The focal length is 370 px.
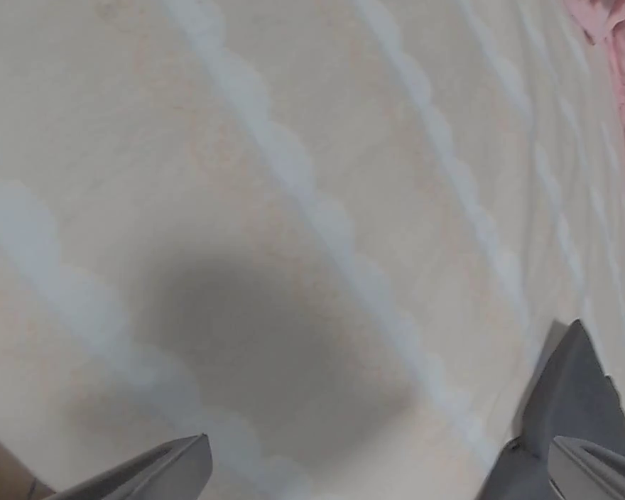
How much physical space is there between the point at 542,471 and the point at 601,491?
17.2 cm

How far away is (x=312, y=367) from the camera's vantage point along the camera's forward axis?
0.129 metres

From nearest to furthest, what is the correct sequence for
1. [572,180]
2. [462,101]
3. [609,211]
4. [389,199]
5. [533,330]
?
[389,199]
[462,101]
[533,330]
[572,180]
[609,211]

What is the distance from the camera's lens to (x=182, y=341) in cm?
10.8

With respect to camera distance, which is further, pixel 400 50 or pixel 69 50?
pixel 400 50

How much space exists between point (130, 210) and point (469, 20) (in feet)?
0.653

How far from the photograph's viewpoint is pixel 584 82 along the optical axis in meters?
0.259

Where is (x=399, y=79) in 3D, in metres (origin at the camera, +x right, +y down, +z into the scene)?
(0.037, -0.077, 0.153)

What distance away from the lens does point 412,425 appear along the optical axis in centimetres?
15.3

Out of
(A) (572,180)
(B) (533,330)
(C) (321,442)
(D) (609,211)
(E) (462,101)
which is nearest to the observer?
(C) (321,442)

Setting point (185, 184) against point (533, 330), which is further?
point (533, 330)

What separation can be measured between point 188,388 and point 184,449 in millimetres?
26

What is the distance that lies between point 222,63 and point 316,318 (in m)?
0.093

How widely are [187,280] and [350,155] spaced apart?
0.075 m

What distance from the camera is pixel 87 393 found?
96 mm

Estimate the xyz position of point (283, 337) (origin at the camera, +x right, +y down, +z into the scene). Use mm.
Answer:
(-10, 29, 124)

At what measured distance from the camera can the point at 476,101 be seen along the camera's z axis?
7.04 inches

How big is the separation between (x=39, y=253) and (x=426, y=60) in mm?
172

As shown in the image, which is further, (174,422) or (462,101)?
(462,101)

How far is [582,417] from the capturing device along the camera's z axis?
19.9 centimetres

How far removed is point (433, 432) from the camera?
160 mm

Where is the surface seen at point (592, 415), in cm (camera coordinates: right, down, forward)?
(20.1, 12.2, 20.5)

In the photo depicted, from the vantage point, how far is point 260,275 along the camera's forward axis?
0.121m
